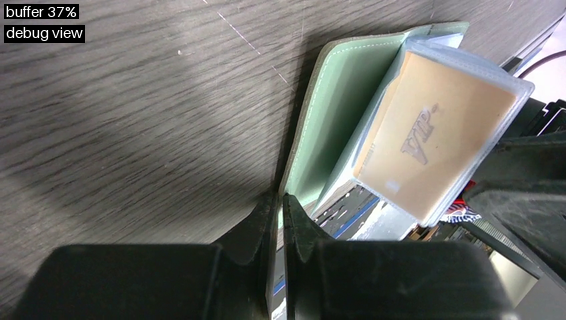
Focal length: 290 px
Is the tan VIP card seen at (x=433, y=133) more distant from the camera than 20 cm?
No

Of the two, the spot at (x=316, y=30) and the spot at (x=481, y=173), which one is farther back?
The spot at (x=481, y=173)

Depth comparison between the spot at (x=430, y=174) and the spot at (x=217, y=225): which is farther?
The spot at (x=430, y=174)

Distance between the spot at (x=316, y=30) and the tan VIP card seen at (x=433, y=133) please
Roughly 8.3 cm

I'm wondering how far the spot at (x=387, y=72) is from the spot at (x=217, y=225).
Roughly 11.4 cm

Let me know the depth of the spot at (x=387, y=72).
Roughly 14.8 cm

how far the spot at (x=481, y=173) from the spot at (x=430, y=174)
Roughly 2.8 cm

